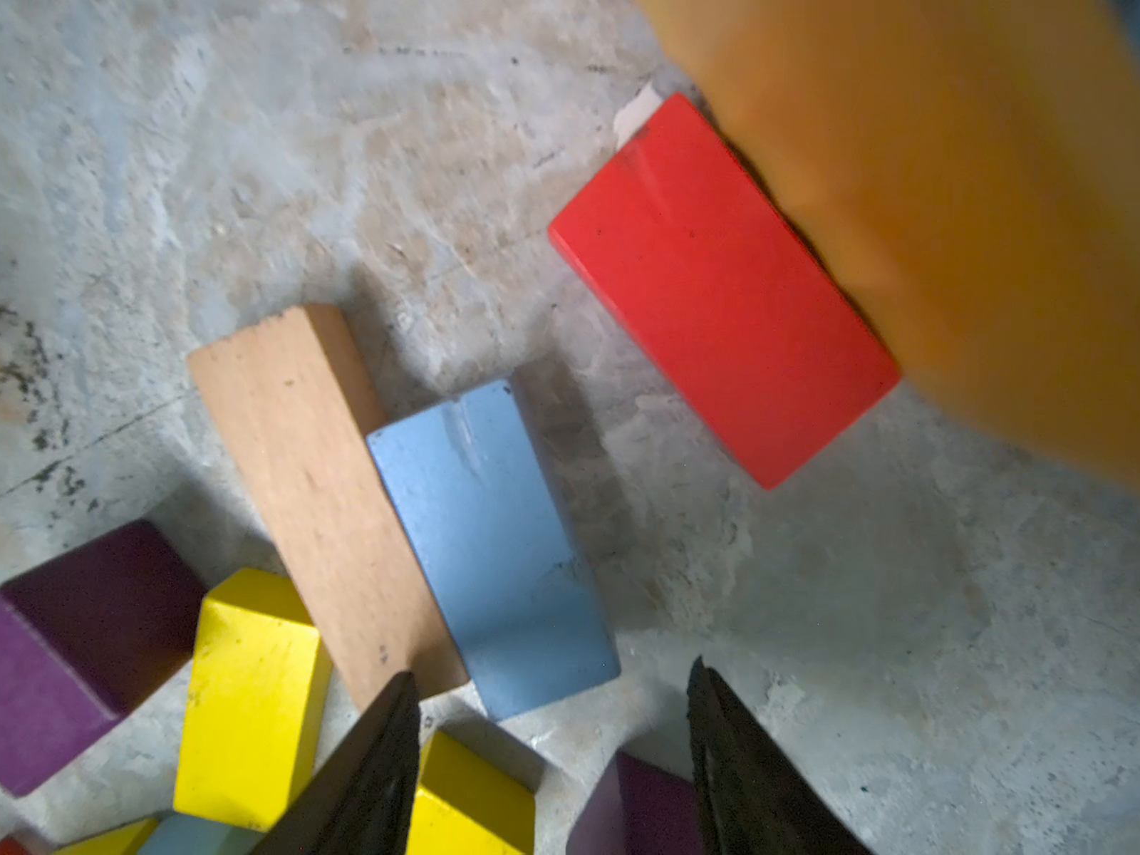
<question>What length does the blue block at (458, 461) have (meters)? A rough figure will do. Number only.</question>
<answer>0.06</answer>
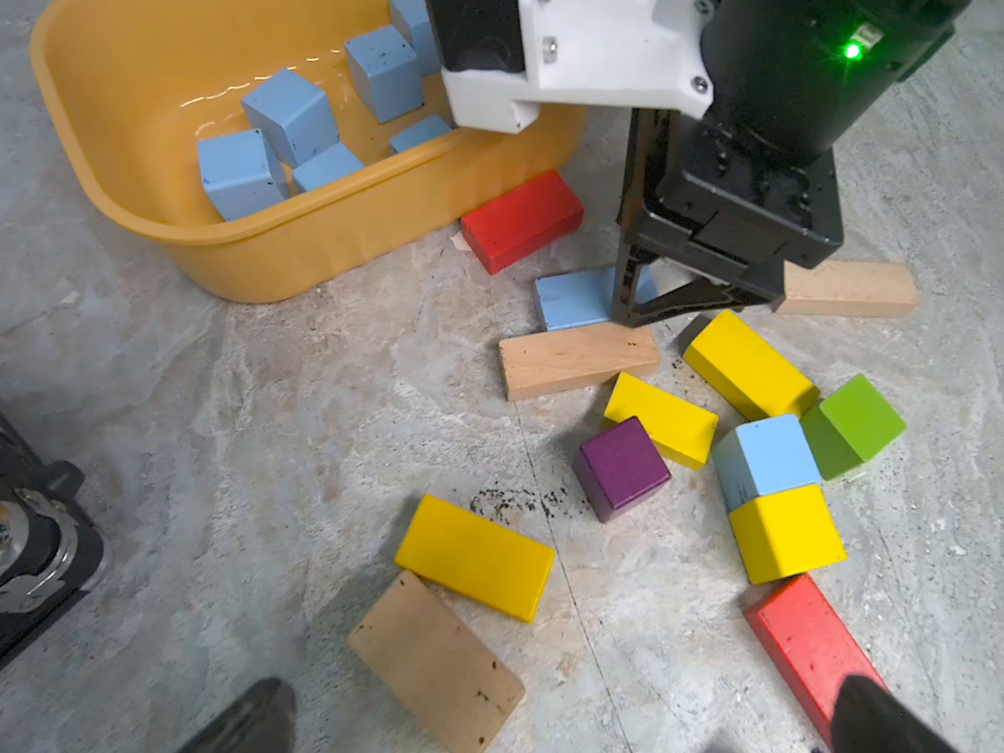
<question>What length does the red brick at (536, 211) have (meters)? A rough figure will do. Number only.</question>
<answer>0.06</answer>
